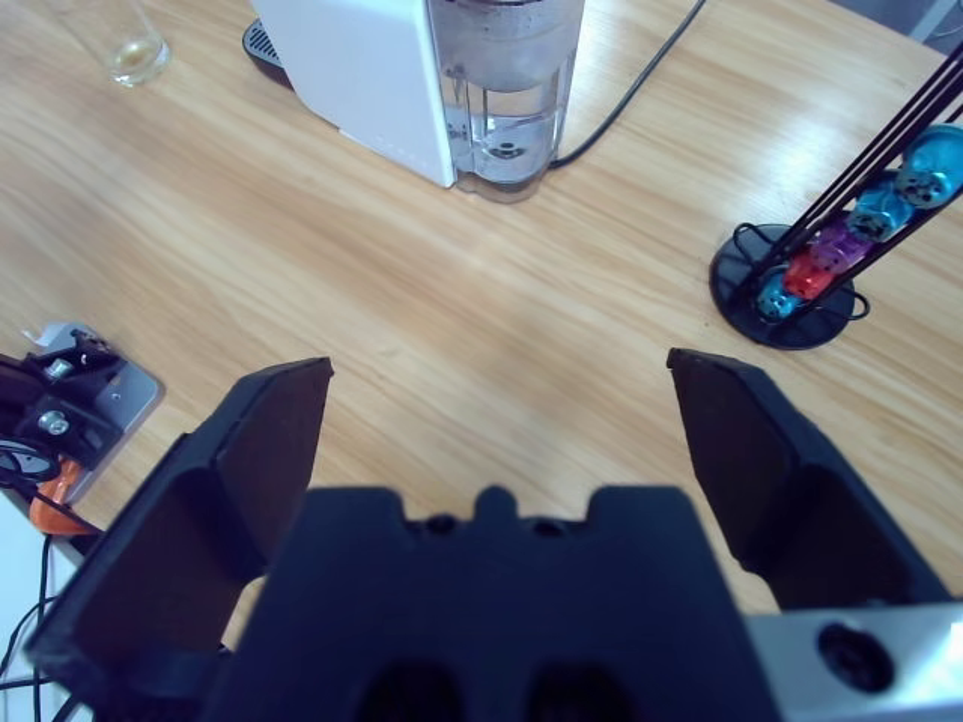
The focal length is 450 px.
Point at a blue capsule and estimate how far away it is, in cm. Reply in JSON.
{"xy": [930, 173], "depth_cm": 19.3}
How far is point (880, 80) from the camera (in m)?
0.419
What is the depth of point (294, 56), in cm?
35.9
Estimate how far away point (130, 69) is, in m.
0.431
